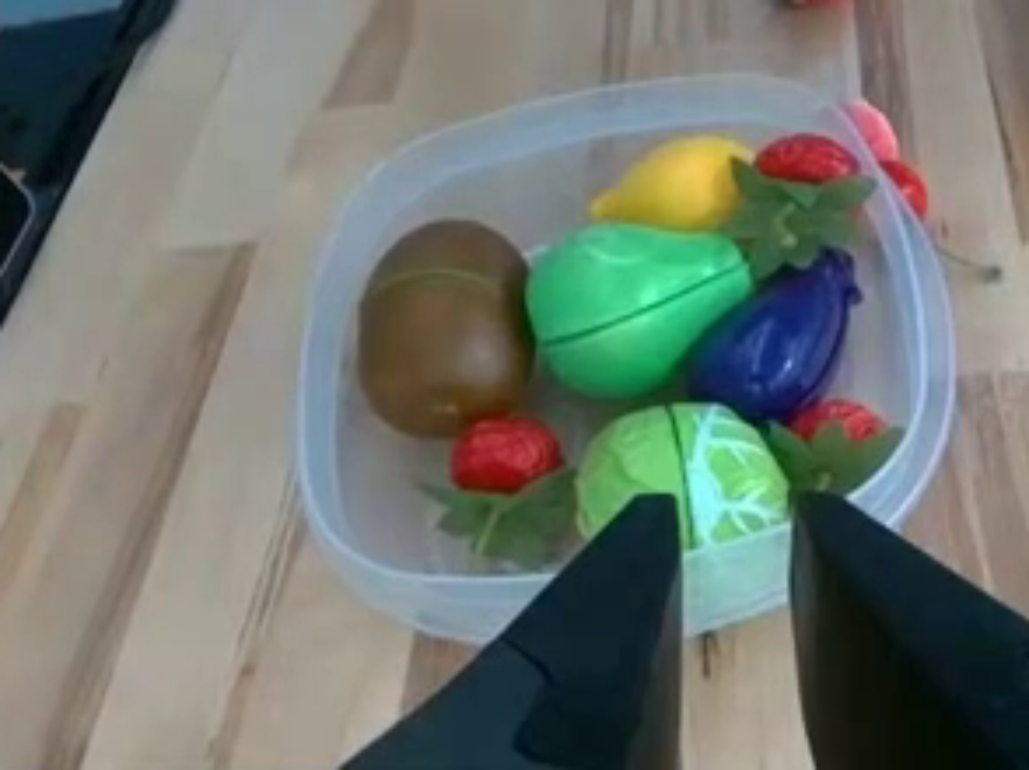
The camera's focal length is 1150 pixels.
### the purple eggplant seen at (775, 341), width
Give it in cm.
roughly 2.9 centimetres

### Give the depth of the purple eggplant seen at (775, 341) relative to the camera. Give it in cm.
roughly 28.6 centimetres

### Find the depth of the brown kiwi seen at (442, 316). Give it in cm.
roughly 30.6 centimetres

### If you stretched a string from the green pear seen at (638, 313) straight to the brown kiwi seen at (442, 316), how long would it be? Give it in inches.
roughly 2.2 inches

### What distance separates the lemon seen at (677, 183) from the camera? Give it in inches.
roughly 12.3 inches

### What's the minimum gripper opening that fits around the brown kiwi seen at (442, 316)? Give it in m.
roughly 0.046 metres

